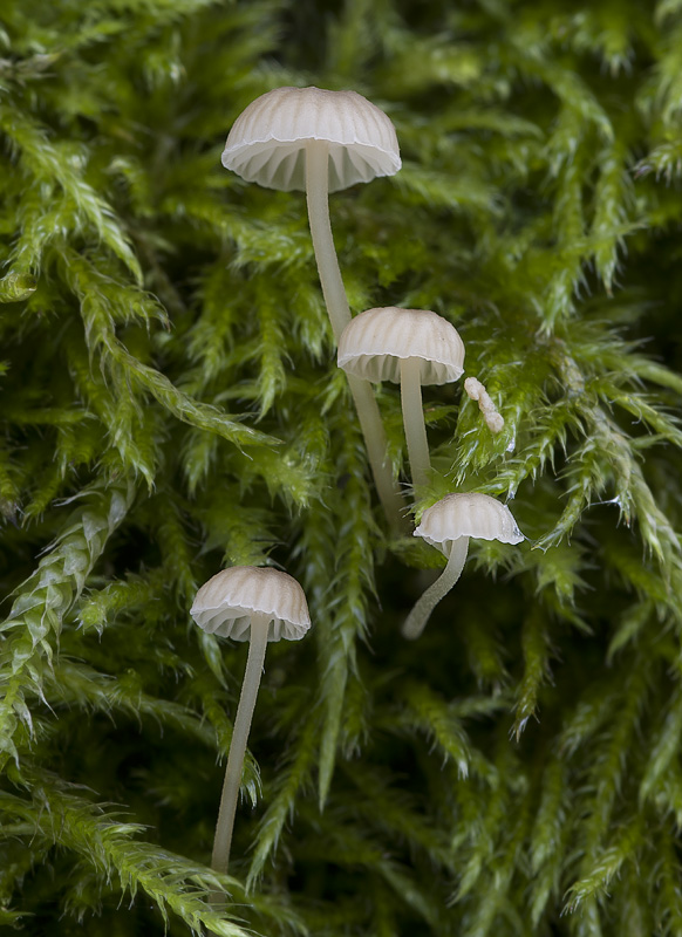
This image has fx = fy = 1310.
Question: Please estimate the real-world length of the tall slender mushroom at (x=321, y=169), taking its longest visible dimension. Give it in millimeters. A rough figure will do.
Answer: 19 millimetres.

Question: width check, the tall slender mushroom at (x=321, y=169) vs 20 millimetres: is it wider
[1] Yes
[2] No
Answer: 2

